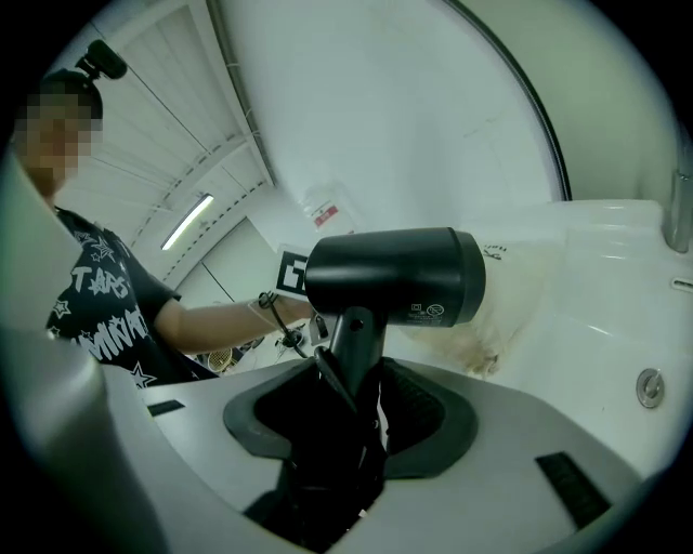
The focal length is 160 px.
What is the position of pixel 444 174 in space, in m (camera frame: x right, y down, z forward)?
(0.282, -0.294, 0.387)

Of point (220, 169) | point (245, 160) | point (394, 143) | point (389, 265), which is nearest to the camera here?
point (389, 265)

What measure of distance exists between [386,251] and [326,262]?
0.133ft

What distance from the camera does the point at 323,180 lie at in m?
1.223

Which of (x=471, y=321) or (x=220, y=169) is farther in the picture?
(x=220, y=169)

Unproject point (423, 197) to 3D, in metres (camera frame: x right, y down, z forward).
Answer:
(0.275, -0.282, 0.521)

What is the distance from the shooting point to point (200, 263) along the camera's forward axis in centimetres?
354.8

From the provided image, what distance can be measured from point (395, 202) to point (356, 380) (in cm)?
74.4

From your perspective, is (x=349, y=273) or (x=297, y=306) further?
(x=297, y=306)

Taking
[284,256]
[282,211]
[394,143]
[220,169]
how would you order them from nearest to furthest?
[284,256]
[394,143]
[220,169]
[282,211]

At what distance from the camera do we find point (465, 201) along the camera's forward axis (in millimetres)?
388

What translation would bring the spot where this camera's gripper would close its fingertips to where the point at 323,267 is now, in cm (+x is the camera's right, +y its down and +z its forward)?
(-0.9, -5.9, 0.4)

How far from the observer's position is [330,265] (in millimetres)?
109

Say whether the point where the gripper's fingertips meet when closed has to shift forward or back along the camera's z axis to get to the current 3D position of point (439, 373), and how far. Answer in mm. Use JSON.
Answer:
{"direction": "back", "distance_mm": 35}

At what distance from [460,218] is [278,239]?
419.9 cm

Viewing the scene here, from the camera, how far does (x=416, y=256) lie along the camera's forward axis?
0.097m

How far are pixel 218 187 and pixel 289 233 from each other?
1.934m

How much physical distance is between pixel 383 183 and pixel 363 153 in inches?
6.45

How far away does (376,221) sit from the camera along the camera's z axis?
965 millimetres

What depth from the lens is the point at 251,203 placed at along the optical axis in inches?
143.85

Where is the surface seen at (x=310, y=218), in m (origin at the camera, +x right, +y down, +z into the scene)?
(-0.282, -0.445, 1.193)

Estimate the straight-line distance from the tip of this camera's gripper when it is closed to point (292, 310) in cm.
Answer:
15.8

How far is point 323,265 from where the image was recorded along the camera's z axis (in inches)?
4.36

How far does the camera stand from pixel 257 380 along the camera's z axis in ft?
0.216

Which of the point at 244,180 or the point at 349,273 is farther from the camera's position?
the point at 244,180

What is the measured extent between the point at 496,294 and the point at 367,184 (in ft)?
2.558

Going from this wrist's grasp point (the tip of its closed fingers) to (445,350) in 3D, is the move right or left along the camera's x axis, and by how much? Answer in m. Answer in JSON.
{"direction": "right", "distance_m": 0.159}
